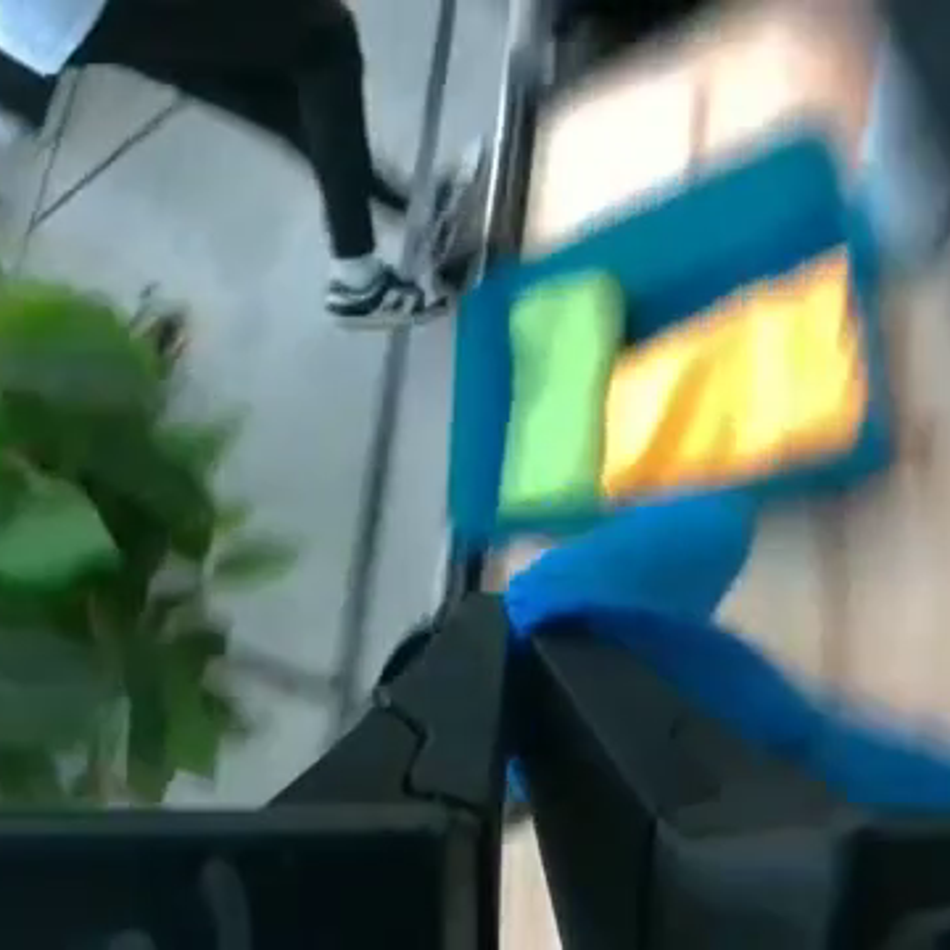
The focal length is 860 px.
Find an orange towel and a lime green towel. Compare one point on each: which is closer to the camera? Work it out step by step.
Orange towel: at (737, 394), depth ≈ 45.5 cm
Lime green towel: at (568, 312), depth ≈ 54.6 cm
Depths: 45.5 < 54.6
Closer to the camera: orange towel
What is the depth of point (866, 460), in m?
0.40
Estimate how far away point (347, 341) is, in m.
2.39
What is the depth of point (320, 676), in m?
2.04
